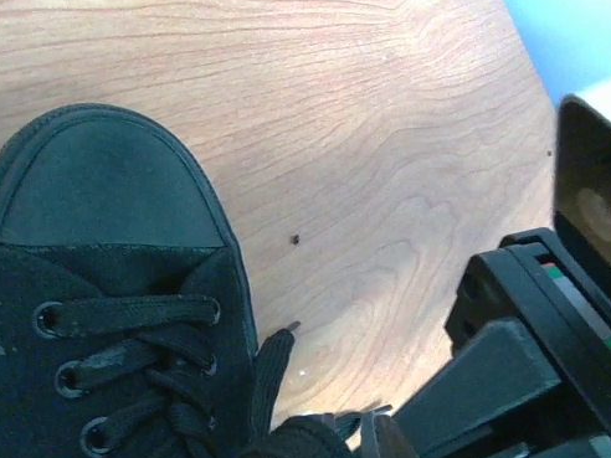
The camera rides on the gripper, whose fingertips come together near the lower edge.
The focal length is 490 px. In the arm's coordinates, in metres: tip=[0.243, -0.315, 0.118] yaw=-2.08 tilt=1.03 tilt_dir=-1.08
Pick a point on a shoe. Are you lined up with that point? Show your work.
Shoe: at (119, 387)
Spot straight below the gripper: (213, 448)
Error right in the image: about -0.027 m
Error up in the image: about 0.015 m
Image right, in the arm's axes = (cos(yaw), sin(yaw)) = (cos(-2.08), sin(-2.08)) = (-0.487, -0.873)
Image up, in the arm's axes = (-sin(yaw), cos(yaw)) = (0.873, -0.487)
Move = error right * image right + error up * image up = -0.027 * (-0.487, -0.873) + 0.015 * (0.873, -0.487) = (0.026, 0.016) m
Target = tip + move = (0.243, -0.315) + (0.026, 0.016) = (0.269, -0.299) m
Length of the move = sqrt(0.026^2 + 0.016^2) = 0.031 m
Lined up (within 0.02 m)? 0.031 >= 0.02, so no
